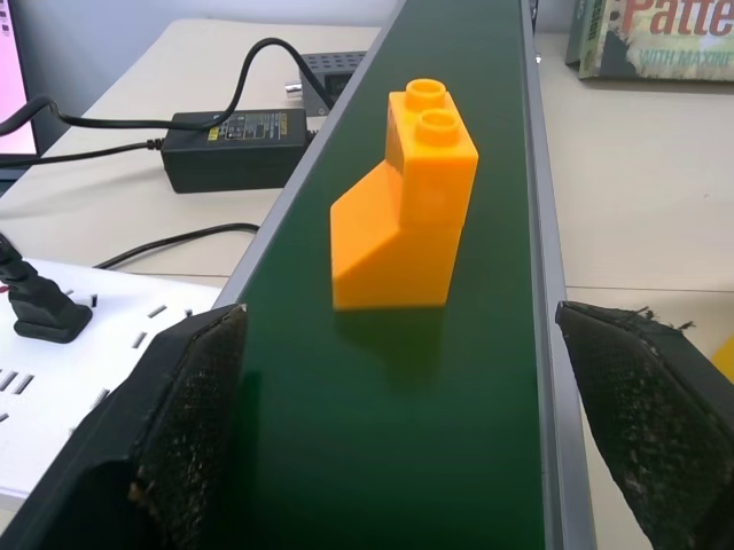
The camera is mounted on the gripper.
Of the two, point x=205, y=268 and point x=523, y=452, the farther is point x=205, y=268.
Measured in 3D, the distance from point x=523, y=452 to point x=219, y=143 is 9.8 inches.
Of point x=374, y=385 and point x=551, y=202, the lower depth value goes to point x=374, y=385.
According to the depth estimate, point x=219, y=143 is 10.8 inches from the camera.
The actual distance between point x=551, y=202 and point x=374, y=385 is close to 3.8 inches.
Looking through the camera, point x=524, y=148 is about 7.2 inches away.
